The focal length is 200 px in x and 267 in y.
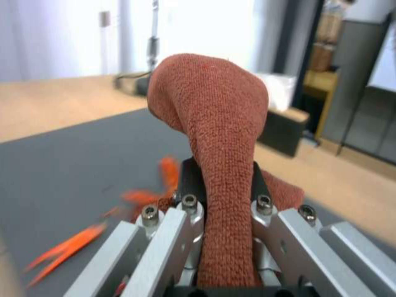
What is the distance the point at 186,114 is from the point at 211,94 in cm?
1.9

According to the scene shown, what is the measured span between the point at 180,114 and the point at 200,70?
25 mm

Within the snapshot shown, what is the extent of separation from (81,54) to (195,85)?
0.973 metres

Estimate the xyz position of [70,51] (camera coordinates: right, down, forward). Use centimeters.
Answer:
(-54.4, -31.7, 87.1)

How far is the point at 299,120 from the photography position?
21.77 inches

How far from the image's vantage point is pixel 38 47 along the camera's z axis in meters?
0.792

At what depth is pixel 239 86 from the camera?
0.129 meters

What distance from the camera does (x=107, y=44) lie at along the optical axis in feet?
3.172

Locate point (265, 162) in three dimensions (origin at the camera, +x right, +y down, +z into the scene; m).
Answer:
(0.177, 0.027, 0.514)

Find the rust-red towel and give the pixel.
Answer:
(215, 136)

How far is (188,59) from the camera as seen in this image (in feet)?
0.456

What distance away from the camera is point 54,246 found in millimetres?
258

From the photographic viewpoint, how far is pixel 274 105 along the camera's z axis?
0.608 metres

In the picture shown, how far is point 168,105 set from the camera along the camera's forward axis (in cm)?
14.9
